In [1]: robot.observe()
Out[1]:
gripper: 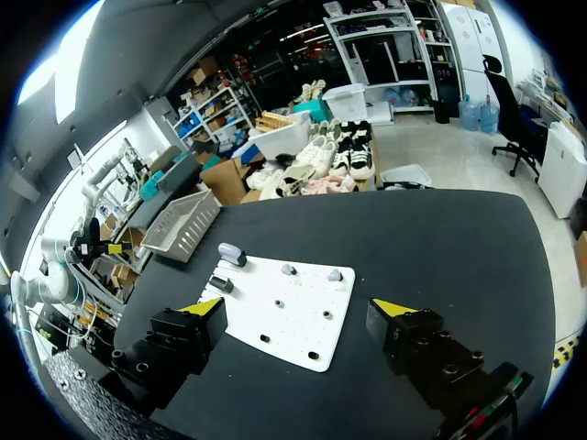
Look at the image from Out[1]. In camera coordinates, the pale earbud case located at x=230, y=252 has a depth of three hundred fifty-five millimetres.
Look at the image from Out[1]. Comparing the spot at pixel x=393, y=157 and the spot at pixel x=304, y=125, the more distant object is the spot at pixel x=393, y=157.
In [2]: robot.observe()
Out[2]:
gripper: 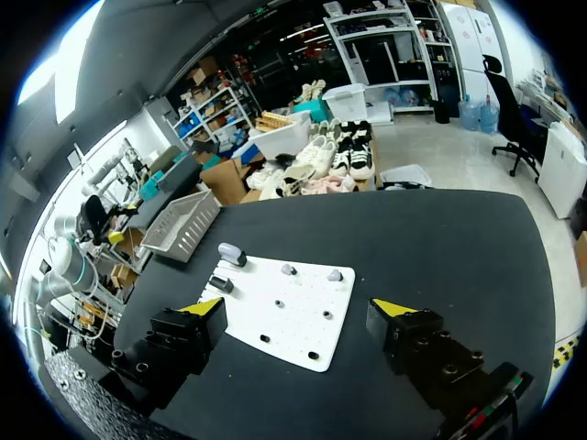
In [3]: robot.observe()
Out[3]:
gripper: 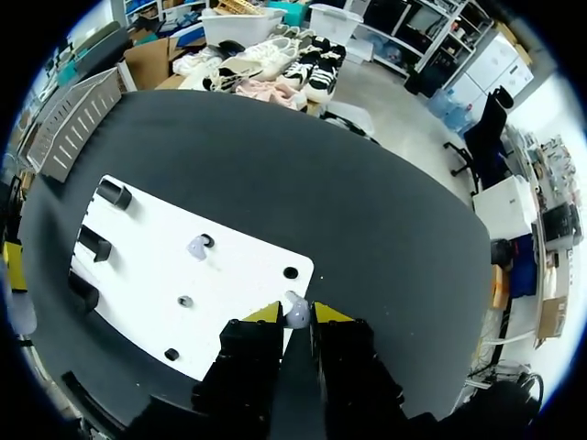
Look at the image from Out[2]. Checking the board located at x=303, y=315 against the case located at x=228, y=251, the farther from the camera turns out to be the case.
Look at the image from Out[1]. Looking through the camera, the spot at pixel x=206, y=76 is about two thousand four hundred sixteen millimetres away.
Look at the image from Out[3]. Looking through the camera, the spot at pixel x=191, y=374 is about one hundred twenty-eight millimetres away.
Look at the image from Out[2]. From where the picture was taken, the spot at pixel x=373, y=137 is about one thousand seventy-seven millimetres away.
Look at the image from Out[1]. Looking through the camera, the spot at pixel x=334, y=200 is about four hundred fourteen millimetres away.
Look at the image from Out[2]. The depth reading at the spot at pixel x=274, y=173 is one thousand thirty-three millimetres.
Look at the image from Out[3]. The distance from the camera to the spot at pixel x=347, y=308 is one hundred eighty millimetres.
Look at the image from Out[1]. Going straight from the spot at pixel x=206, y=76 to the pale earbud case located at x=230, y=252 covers three thousand eight hundred fifty-one millimetres.
